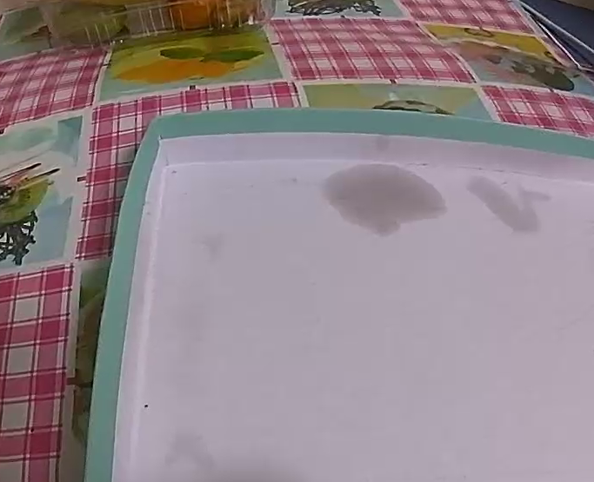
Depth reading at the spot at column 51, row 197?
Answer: Around 26.8 cm.
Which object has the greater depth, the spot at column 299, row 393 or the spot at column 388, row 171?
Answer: The spot at column 388, row 171 is farther.
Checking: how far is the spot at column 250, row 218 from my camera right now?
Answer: Roughly 25.2 cm.
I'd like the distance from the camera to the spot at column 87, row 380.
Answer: 19.6 cm.
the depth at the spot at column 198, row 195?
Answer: Roughly 26.2 cm.
